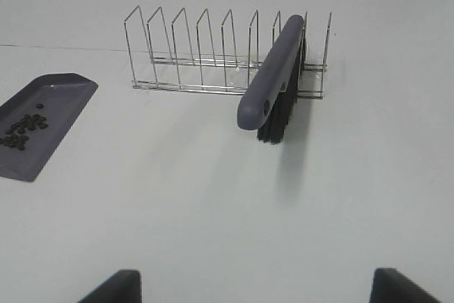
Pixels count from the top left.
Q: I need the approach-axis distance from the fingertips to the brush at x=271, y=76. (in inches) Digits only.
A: 14.7
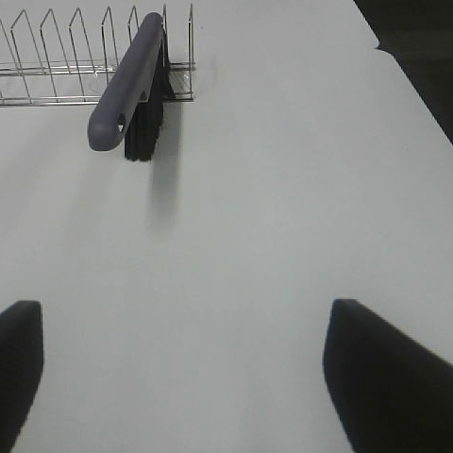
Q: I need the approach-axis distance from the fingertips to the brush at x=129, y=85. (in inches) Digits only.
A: 14.3
